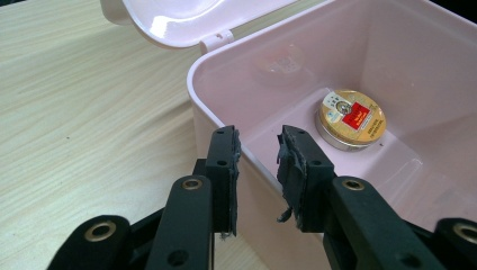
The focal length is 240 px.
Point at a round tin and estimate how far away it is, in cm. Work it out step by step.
Location: (350, 120)
Edge pixels: (325, 97), (372, 143)
Span in pixels = sqrt((372 - 325)**2 + (143 - 97)**2) = 66 px
Actual span ~ 6.7 cm
Depth = focal length * actual span / span in pixels = 240 * 6.7 / 66 = 24.4 cm
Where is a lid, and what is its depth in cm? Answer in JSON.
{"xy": [176, 21], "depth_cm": 19.6}
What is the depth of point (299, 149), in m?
0.086
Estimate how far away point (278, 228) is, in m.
0.122
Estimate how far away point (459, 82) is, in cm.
20.6
